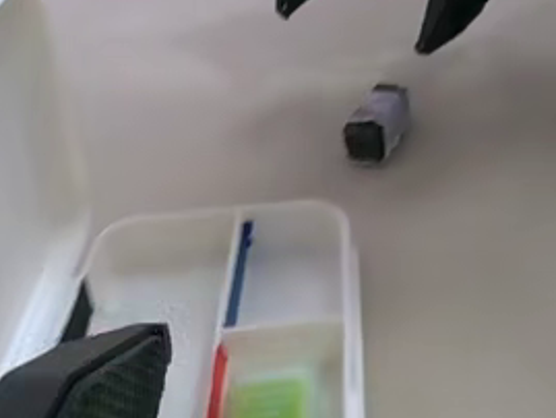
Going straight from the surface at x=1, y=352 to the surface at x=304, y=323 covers 8.9 centimeters.
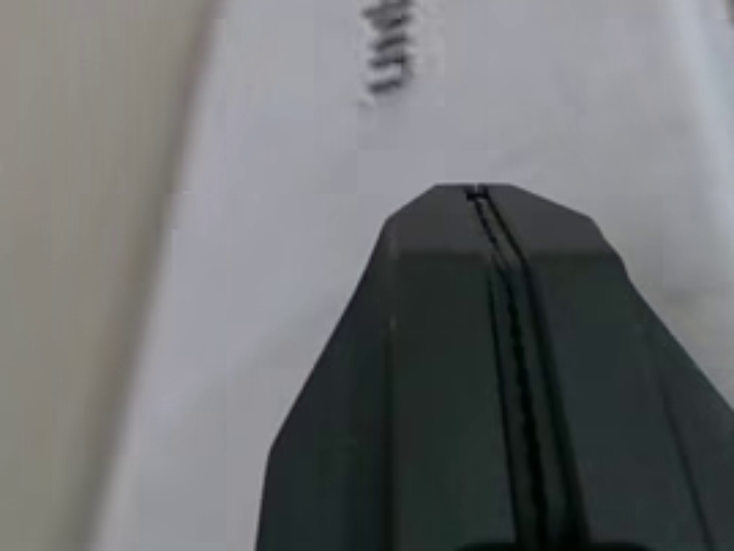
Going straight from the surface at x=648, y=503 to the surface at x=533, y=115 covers 6.7 centimeters.
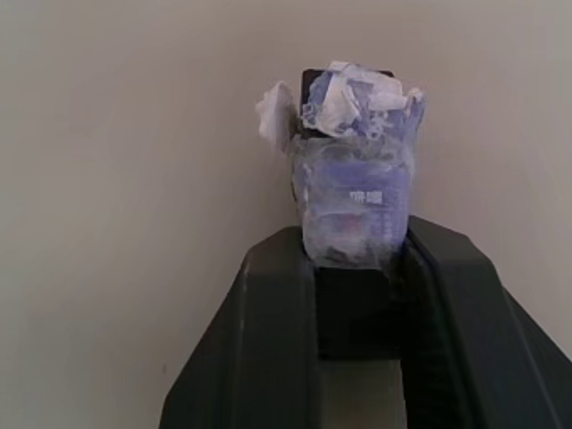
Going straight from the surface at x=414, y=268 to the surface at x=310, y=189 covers 1.7 centimeters.
